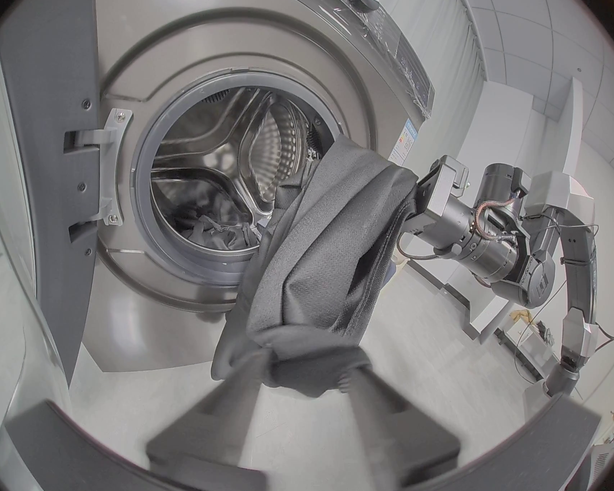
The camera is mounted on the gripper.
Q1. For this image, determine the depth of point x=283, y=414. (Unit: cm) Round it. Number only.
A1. 37

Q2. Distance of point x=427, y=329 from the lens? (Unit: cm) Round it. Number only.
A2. 108

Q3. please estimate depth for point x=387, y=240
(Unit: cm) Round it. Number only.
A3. 12

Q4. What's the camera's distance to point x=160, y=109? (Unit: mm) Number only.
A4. 129

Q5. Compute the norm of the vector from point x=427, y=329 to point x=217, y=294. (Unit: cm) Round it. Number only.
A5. 134

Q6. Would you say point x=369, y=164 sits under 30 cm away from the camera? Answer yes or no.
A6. yes

